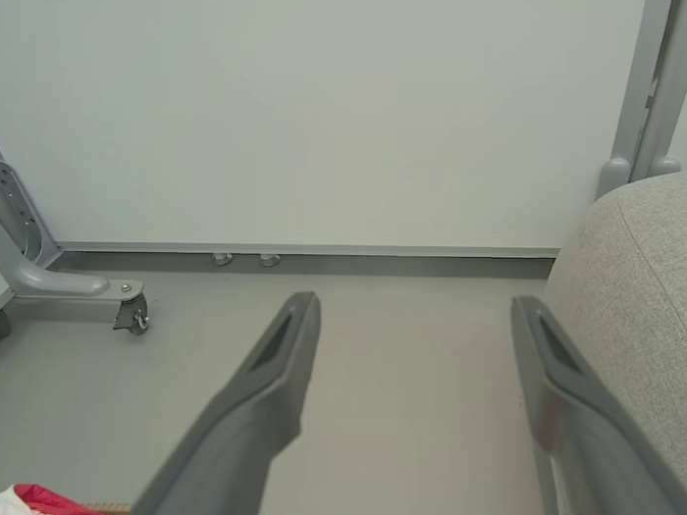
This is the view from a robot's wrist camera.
[request] depth of point <131, 351> relative to point <663, 206>, how much more
(in mm)
[reply] 431 mm
[request] Would you say point <418, 459> is behind point <685, 180>, depth-wise, from the camera's view?
[reply] Yes
[request] How distant is point <685, 180> from point <548, 248>? (in mm)
[reply] 375 mm
[request] distance camera point <548, 248>
(in mm)
[reply] 746 mm
[request] Looking at this photo, what's the depth of point <107, 175>? (in mm)
[reply] 811 mm
